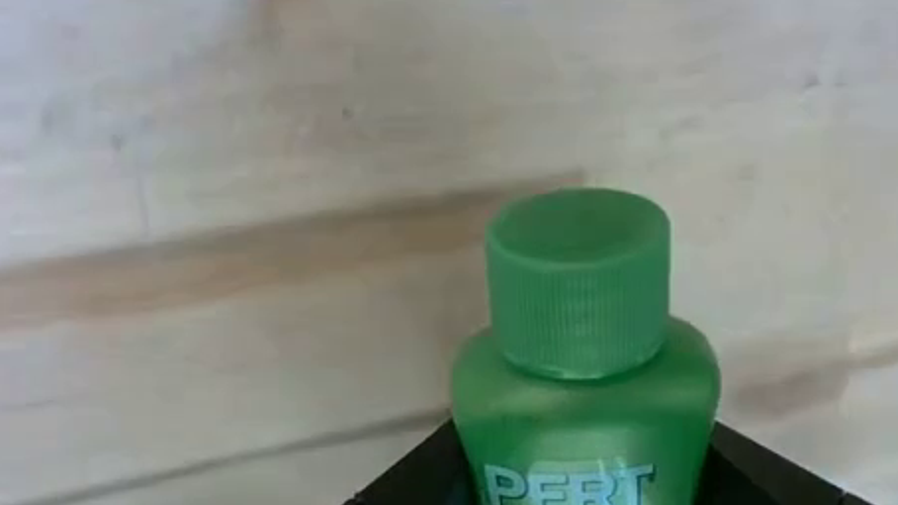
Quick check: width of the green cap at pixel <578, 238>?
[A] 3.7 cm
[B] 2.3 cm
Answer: B
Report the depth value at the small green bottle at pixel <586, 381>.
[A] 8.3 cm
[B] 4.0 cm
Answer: A
